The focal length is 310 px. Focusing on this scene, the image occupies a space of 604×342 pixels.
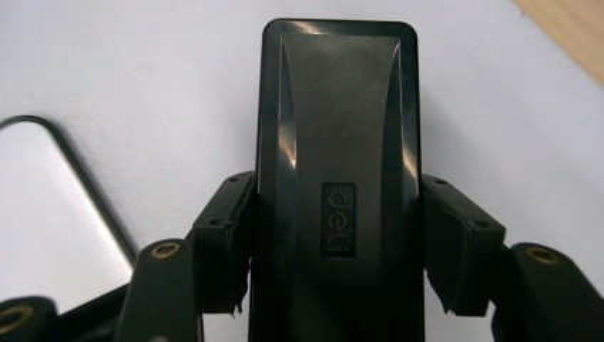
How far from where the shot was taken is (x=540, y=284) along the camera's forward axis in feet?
0.174

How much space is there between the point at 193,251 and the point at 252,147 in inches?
3.91

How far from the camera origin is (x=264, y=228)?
0.261ft

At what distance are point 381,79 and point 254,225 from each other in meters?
0.052

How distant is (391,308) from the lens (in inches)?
3.00

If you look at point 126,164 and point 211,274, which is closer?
point 211,274

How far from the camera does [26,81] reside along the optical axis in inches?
6.47

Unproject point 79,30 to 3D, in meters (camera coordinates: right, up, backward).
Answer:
(-0.124, 0.078, -0.171)

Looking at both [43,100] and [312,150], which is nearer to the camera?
[312,150]

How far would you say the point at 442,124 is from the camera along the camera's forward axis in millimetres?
158

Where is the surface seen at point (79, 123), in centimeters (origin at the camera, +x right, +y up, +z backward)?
(-11.5, 2.5, -15.9)

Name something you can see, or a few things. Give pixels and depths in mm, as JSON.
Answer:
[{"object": "black eraser block", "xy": [338, 143], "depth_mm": 81}]

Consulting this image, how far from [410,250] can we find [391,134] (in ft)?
0.099

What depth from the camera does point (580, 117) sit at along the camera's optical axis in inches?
6.25

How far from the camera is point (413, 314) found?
7.7 centimetres

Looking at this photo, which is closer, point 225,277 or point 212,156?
point 225,277

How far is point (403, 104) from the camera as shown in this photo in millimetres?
83

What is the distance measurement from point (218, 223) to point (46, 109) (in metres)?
0.157
